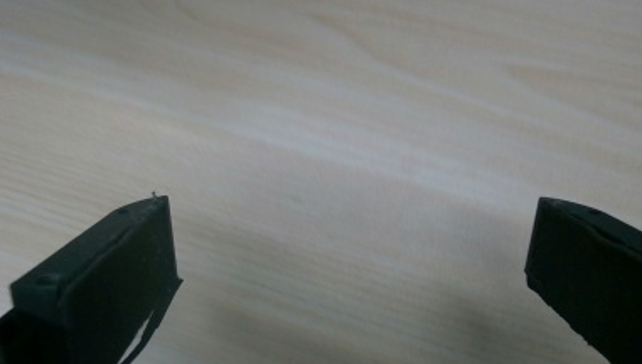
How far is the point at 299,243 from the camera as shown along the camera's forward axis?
0.13 metres

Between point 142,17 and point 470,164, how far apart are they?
0.534ft

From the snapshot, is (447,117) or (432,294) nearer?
(432,294)

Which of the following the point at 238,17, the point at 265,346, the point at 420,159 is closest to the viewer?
the point at 265,346

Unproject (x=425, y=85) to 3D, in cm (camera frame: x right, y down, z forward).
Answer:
(4.6, -4.2, 16.1)

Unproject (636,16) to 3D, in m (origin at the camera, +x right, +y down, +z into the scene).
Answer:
(0.156, -0.082, 0.182)

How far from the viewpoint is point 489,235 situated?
13.3 centimetres

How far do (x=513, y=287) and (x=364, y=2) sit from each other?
0.14 meters

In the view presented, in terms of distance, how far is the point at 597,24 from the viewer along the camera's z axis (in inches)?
7.05

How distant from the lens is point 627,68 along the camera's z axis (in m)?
0.17

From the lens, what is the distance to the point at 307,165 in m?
0.14

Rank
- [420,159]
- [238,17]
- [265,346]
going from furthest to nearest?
[238,17]
[420,159]
[265,346]

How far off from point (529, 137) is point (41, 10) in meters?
0.23

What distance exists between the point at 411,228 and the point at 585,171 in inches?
2.99

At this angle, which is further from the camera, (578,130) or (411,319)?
(578,130)

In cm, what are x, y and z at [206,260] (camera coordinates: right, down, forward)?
(-4.0, 2.7, 12.6)

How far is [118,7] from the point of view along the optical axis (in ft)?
0.57

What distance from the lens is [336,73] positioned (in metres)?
0.16

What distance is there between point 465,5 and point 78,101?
185mm

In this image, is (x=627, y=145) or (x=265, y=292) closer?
(x=265, y=292)

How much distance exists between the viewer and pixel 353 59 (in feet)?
0.54

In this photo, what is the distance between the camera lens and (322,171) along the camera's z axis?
0.14m

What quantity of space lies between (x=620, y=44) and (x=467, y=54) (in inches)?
2.96
